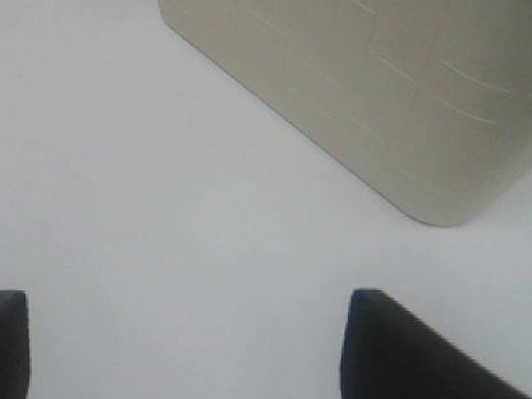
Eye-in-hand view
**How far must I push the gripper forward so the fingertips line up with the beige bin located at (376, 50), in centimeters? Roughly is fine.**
That'd be 25cm.

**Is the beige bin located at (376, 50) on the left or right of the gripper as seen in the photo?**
My answer: right.

